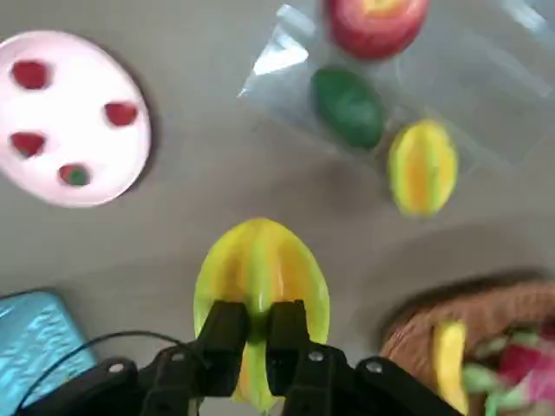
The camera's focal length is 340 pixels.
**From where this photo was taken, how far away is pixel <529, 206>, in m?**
Maybe 0.457 m.

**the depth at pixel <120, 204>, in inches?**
Somewhere near 17.8 in.

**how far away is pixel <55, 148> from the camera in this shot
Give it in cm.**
Estimated at 41.7 cm.

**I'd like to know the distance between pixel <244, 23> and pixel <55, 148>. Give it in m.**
About 0.280 m.

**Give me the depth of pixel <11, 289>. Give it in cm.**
Roughly 50.0 cm from the viewpoint.

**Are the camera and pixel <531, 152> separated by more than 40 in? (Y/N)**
N.

